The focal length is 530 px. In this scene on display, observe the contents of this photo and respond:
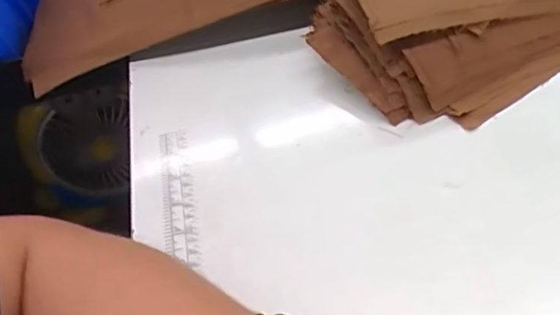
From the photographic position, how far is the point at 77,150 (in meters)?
0.809

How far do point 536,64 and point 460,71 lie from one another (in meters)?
0.073

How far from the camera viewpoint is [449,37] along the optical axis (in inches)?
16.09

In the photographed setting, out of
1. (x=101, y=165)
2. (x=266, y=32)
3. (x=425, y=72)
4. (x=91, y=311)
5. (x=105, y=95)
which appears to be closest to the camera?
(x=91, y=311)

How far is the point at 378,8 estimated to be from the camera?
414mm

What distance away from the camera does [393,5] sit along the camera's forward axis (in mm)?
412

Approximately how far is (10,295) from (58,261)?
2.7 centimetres

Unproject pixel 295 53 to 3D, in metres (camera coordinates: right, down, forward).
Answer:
(0.015, -0.097, 0.490)

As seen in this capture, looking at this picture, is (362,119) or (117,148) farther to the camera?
(117,148)

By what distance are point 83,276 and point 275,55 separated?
0.895 ft

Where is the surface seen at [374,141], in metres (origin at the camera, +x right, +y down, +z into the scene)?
(0.075, -0.013, 0.418)

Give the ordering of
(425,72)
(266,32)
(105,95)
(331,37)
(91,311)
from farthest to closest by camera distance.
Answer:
(105,95) > (266,32) > (331,37) > (425,72) > (91,311)

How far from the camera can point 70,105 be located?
0.754m

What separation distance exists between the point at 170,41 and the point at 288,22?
4.45 inches

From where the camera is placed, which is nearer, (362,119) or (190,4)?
(362,119)

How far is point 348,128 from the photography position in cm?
43.2

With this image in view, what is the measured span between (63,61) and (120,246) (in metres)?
0.274

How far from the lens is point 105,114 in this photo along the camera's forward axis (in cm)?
77.5

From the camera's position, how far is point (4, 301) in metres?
0.289

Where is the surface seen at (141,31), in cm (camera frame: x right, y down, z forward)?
(-13.0, -12.0, 50.3)

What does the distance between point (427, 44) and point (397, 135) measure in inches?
2.94

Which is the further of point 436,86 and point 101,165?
point 101,165

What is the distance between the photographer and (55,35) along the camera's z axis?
1.758ft
